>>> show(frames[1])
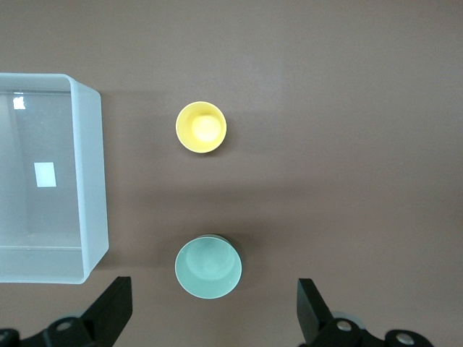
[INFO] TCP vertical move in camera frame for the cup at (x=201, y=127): up
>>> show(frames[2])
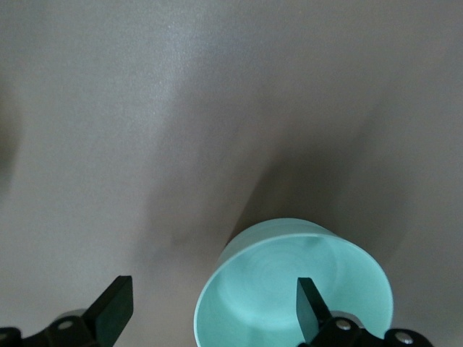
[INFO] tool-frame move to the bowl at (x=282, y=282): 4.7 centimeters to the right, then 2.1 centimeters down, then 4.3 centimeters forward
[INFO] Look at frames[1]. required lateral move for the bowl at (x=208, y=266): left
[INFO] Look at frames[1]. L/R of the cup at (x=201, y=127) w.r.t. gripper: left
